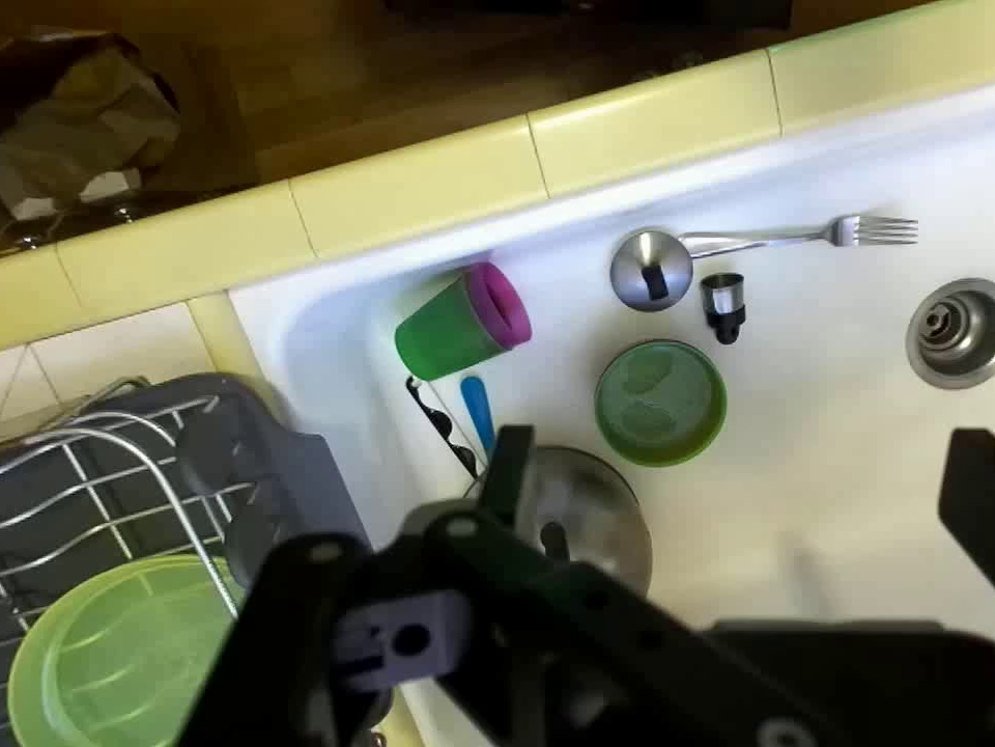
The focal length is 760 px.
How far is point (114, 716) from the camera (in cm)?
48.7
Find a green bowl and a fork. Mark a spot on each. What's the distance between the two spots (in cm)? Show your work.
Green bowl: at (659, 404), depth ≈ 69.3 cm
Fork: at (856, 230), depth ≈ 66.6 cm
Gap in the image plane ≈ 22.8 cm
Depth gap = 69.3 − 66.6 = 2.7 cm
Total distance = √(gap in the image plane² + depth gap²) = √(22.8² + 2.7²) = 23.0 cm
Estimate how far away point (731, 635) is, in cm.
9.8
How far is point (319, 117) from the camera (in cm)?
125.5
